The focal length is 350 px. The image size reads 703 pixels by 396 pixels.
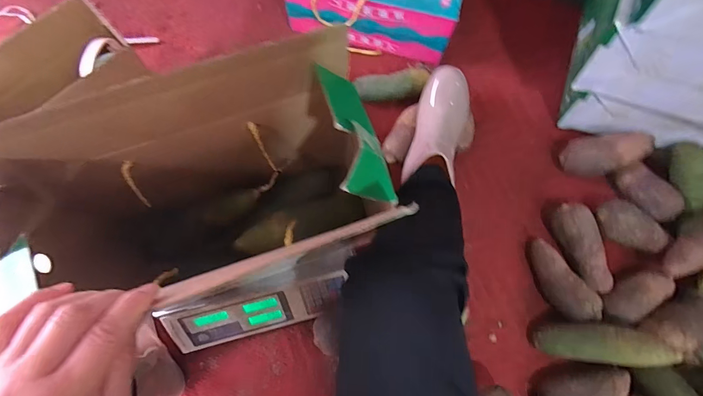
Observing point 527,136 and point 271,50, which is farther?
point 527,136

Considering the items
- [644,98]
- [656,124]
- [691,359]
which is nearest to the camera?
[691,359]

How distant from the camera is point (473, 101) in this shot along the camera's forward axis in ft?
2.47

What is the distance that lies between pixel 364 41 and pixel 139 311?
694mm

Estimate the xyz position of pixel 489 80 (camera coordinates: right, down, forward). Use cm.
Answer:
(29.5, -25.2, 75.6)

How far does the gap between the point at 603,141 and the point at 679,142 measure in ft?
0.51

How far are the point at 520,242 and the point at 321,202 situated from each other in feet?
1.35

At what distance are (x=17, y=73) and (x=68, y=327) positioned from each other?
1.924 ft

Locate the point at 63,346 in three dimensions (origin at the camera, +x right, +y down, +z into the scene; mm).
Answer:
(-159, 82, 195)

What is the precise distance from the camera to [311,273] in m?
0.59

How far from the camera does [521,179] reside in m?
0.71

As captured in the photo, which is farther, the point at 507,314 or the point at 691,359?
the point at 507,314

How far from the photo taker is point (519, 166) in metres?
0.72

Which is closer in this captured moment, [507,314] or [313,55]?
[313,55]

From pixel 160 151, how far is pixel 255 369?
44.4 centimetres

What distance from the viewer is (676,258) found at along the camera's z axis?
63.7cm

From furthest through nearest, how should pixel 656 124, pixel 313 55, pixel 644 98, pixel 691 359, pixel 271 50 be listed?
pixel 656 124, pixel 644 98, pixel 691 359, pixel 313 55, pixel 271 50

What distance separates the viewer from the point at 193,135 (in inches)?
14.57

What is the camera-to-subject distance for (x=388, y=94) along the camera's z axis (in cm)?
72.9

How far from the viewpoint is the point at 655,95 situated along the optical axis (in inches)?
22.45

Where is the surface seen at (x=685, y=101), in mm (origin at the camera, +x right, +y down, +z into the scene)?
(538, -154, 568)

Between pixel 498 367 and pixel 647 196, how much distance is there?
0.42m

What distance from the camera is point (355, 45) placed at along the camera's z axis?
766 mm
